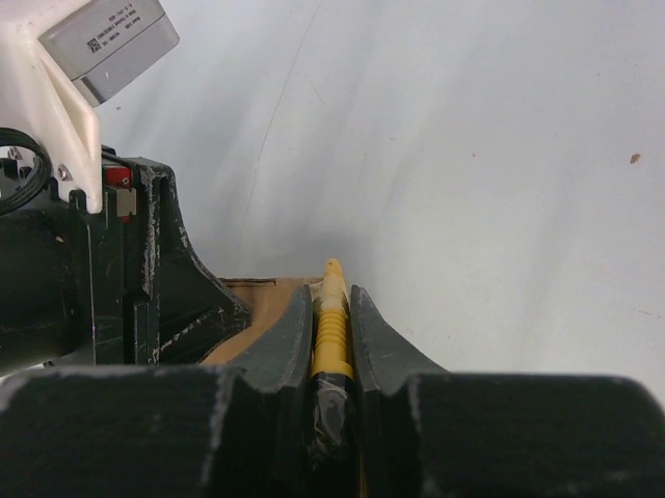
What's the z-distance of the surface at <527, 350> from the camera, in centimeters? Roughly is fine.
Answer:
I'd estimate 25 cm.
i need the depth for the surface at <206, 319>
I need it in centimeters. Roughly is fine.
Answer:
Around 21 cm.
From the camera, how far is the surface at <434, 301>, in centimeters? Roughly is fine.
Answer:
Roughly 27 cm from the viewpoint.
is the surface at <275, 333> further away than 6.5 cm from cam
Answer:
Yes
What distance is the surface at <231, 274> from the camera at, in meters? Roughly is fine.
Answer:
It's about 0.30 m away.
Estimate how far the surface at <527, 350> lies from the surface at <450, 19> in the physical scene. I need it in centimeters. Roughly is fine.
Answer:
About 26 cm apart.
